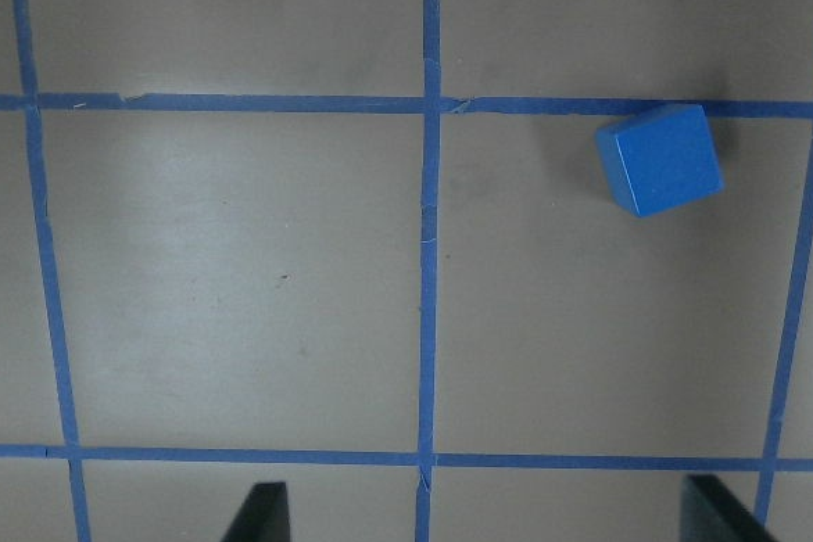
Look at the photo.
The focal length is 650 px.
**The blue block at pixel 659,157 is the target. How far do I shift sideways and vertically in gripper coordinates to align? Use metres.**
Right by 0.110m, up by 0.092m.

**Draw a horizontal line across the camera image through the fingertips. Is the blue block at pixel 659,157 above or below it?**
Above.

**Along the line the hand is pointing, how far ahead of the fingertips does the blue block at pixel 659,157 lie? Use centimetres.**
20.0cm.

